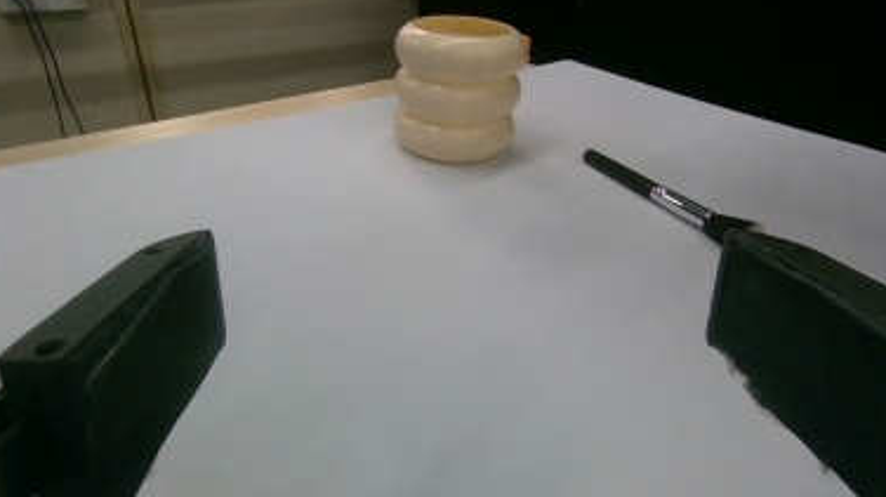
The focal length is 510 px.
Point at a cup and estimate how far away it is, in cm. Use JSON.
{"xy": [463, 55], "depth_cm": 36.4}
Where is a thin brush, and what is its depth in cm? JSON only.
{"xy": [715, 222], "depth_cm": 33.3}
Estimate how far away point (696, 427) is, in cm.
21.3
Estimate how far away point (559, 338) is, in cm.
25.4
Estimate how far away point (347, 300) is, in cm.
27.0
